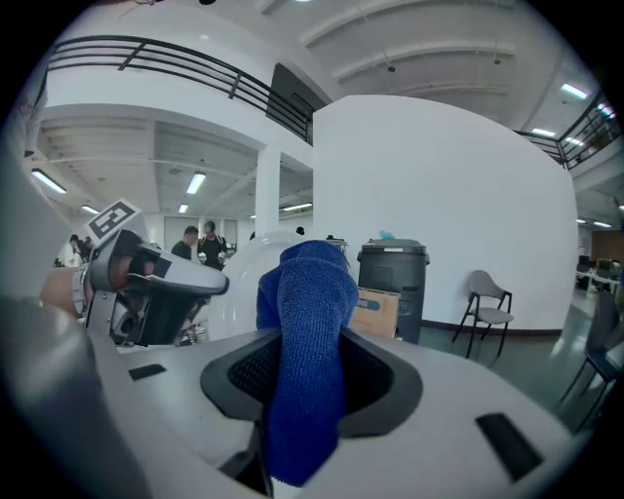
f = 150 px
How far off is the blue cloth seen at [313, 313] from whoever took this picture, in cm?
9.1cm
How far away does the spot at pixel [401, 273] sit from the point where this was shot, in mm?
1018mm
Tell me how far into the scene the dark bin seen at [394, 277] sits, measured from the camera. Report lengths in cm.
104.3cm
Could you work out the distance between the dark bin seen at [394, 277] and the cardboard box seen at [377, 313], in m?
0.311m
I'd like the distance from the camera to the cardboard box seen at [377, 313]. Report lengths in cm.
94.3cm
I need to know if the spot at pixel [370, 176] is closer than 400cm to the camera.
Yes
